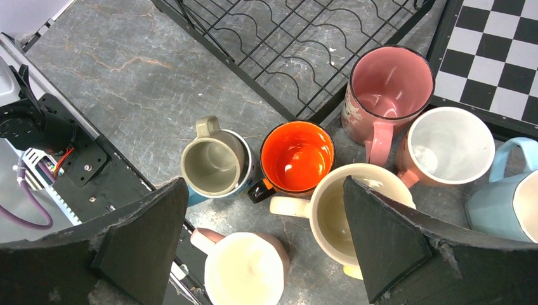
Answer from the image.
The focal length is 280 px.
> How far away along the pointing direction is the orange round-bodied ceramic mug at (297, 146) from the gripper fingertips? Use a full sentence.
The along-axis distance from the fingertips to the orange round-bodied ceramic mug at (297, 146) works out to 0.178 m.
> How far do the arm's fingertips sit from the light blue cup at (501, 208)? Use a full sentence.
Measured at the fingertips, my distance to the light blue cup at (501, 208) is 0.258 m.
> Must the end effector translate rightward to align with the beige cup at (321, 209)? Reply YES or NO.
YES
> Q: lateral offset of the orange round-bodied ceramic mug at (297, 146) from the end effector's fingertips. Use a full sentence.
The left/right gap between the gripper fingers and the orange round-bodied ceramic mug at (297, 146) measures 0.045 m right.
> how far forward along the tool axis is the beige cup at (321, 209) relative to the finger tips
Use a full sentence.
The approach depth from the fingertips to the beige cup at (321, 209) is about 0.043 m.
